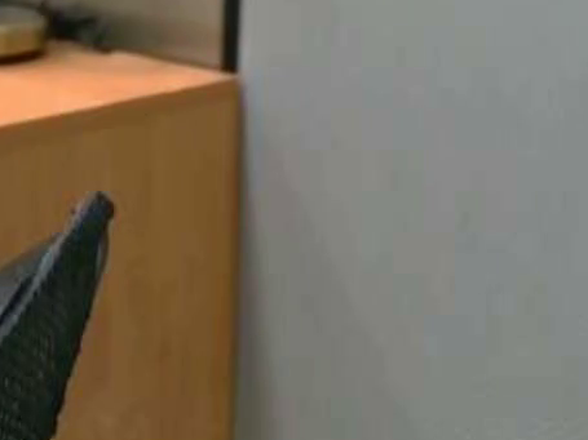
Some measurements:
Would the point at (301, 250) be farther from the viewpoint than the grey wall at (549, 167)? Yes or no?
Yes

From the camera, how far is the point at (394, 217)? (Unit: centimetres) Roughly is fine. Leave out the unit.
58

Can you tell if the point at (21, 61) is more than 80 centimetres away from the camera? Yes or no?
No

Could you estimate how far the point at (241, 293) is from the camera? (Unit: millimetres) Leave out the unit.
697

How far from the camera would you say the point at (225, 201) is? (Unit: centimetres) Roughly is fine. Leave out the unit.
65

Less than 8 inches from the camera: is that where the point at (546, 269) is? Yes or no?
No

